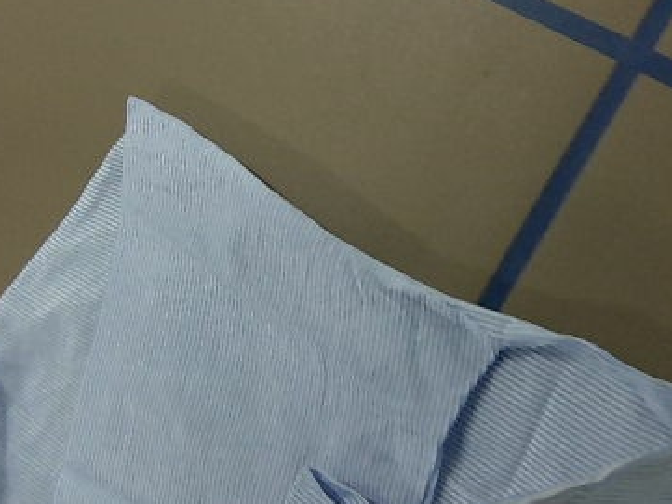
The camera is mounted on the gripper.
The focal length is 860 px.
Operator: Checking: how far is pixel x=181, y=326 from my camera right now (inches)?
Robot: 16.8 in from the camera.
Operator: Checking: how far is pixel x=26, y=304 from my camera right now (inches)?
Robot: 18.7 in from the camera.
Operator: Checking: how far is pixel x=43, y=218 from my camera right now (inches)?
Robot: 18.7 in from the camera.
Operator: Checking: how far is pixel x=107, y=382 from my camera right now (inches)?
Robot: 17.6 in from the camera.
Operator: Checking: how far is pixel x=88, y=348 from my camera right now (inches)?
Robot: 17.9 in from the camera.
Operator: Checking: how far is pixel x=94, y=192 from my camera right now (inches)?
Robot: 18.0 in from the camera.
